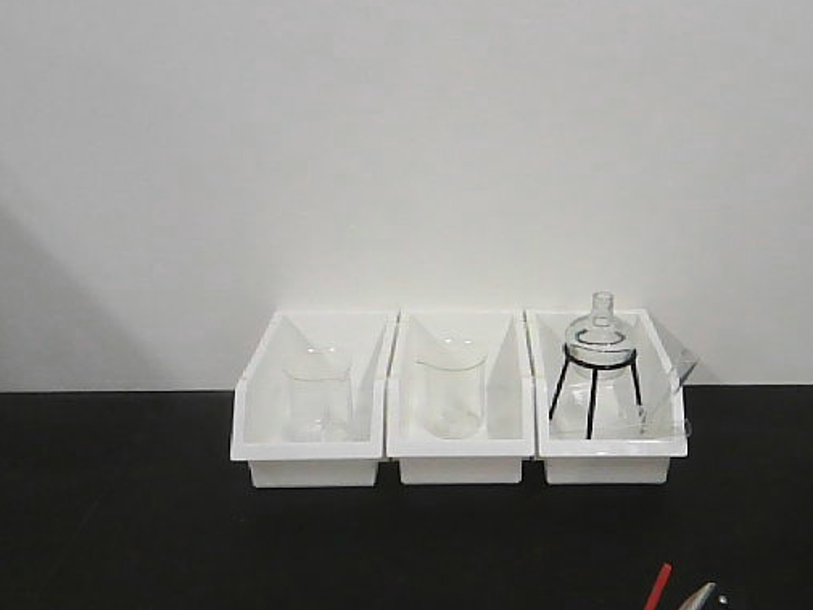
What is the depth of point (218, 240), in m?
0.96
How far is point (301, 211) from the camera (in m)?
0.94
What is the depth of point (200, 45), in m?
0.88
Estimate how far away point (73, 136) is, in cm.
90.2
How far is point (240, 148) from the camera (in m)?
0.92
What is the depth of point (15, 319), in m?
0.99
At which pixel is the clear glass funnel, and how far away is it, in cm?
(664, 367), 88.2 cm
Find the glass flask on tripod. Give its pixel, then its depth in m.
(599, 346), 0.888 m
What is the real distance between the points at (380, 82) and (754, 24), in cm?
42.1
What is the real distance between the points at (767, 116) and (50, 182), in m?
0.84
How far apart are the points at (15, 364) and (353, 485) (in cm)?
50.6
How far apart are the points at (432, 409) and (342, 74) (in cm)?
40.9
